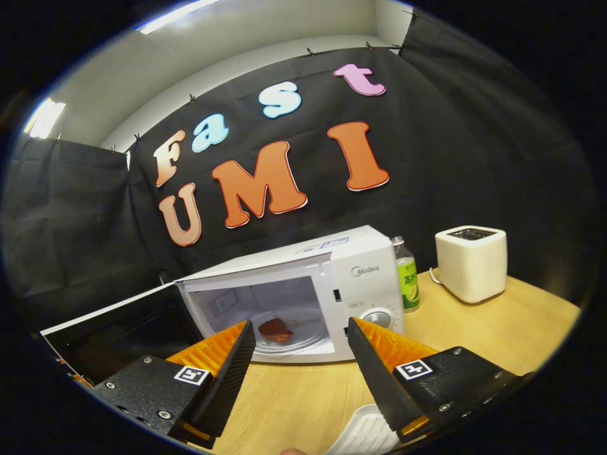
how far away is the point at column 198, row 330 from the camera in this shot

365 mm

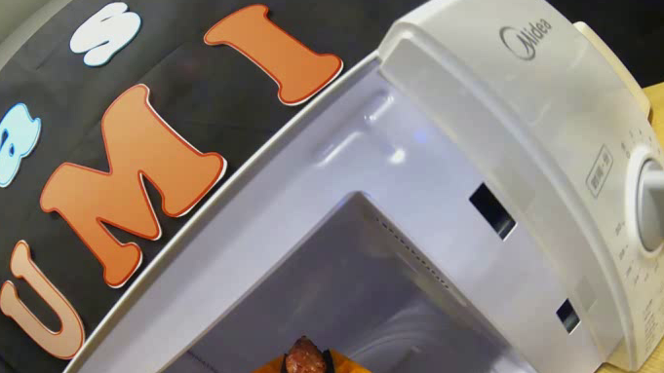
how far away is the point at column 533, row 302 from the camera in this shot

104 mm

